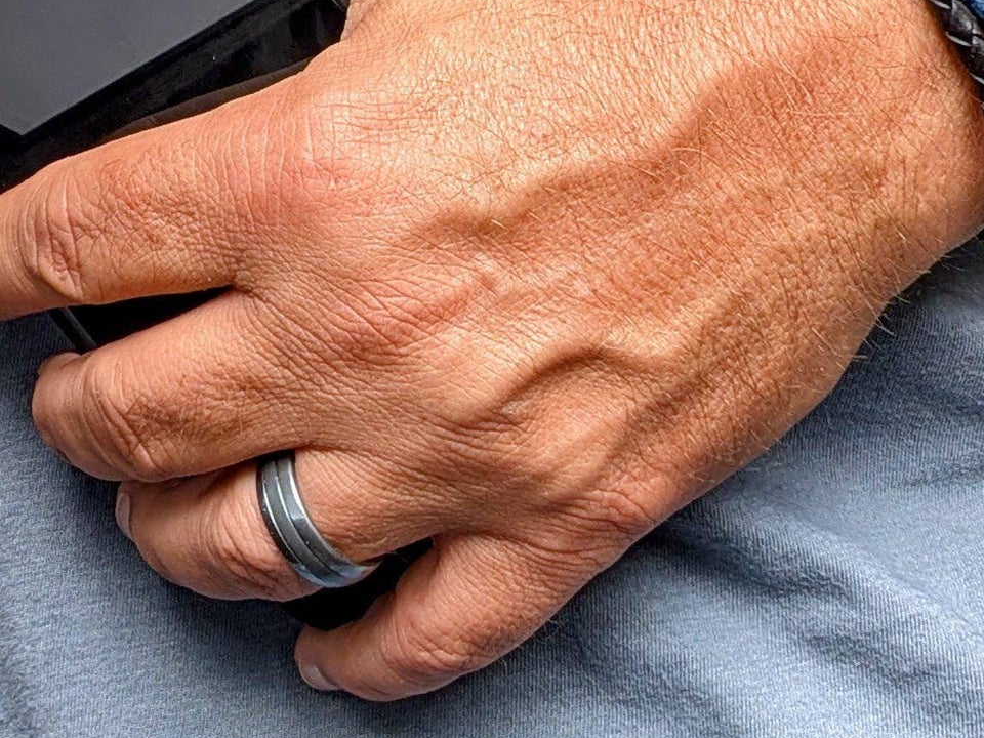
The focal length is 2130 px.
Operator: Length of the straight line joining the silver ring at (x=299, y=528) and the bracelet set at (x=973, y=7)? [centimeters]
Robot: 13.7 cm
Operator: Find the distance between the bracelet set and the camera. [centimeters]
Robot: 34.8 cm
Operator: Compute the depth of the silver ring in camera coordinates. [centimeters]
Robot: 33.7 cm
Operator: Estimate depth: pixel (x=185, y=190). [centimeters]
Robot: 33.3 cm
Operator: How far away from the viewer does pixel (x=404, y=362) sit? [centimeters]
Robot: 33.3 cm
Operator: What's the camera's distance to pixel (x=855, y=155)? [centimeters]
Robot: 35.4 cm
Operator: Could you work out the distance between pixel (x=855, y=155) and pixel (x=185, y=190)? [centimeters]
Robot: 10.8 cm
